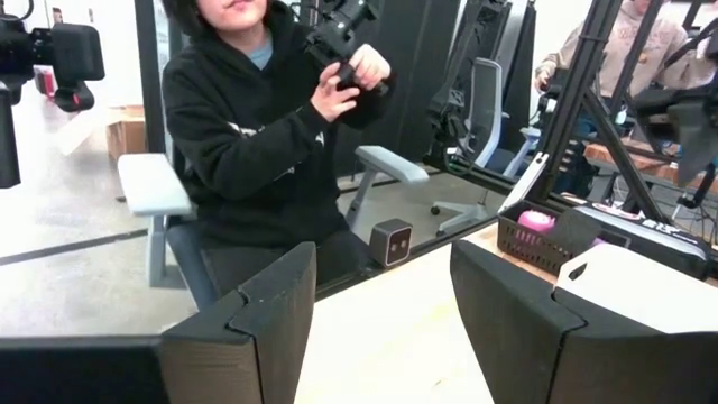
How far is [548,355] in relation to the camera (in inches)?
2.47

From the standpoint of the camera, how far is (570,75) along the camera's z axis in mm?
654

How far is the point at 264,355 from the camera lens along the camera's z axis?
6.3 cm

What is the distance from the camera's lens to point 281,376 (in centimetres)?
7.3

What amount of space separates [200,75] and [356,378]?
53.0cm

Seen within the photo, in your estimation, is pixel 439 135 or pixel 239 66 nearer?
pixel 239 66

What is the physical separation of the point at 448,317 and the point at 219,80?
1.697 ft

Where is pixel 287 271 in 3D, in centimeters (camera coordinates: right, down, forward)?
(-1.6, 1.6, 8.4)

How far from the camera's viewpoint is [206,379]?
43 mm

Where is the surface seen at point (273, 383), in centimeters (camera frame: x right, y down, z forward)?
(-1.6, 3.4, 6.8)

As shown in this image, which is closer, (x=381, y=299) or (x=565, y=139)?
(x=381, y=299)

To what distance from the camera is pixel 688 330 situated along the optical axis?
0.347 metres

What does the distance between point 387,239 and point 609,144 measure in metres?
0.474

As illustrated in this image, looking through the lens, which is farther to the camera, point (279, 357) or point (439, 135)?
point (439, 135)

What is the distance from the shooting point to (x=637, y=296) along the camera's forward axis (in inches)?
14.94

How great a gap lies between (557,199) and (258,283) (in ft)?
2.635

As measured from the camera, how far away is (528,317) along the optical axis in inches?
2.67

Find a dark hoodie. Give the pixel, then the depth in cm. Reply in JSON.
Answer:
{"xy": [252, 135], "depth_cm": 60.6}
